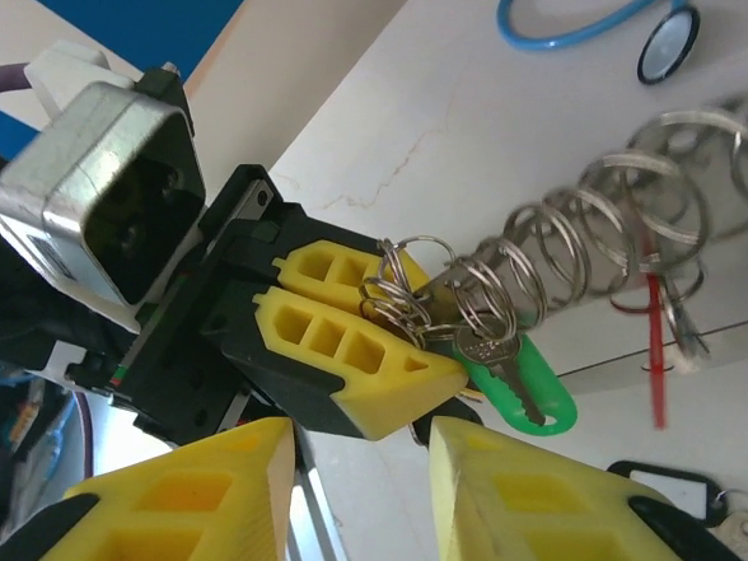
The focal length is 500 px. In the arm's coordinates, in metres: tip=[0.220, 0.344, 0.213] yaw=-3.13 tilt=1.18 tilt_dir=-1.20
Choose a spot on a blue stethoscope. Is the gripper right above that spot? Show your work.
Blue stethoscope: pixel (669, 43)
Spot straight below the gripper: (660, 527)
Error right in the image ≈ 0.086 m
Error up in the image ≈ 0.249 m
Image right, in the arm's axes = (cos(yaw), sin(yaw)) = (cos(-3.13), sin(-3.13)) = (-1.000, -0.012)
Image up, in the arm's axes = (-sin(yaw), cos(yaw)) = (0.012, -1.000)
Move = error right × image right + error up × image up = 0.086 × (-1.000, -0.012) + 0.249 × (0.012, -1.000) = (-0.083, -0.250) m
Goal = tip + move = (0.220, 0.344) + (-0.083, -0.250) = (0.137, 0.094) m
Distance to move = √((-0.083)² + (-0.250)²) = 0.263 m
Lined up (within 0.02 m)? 0.263 ≥ 0.02, so no
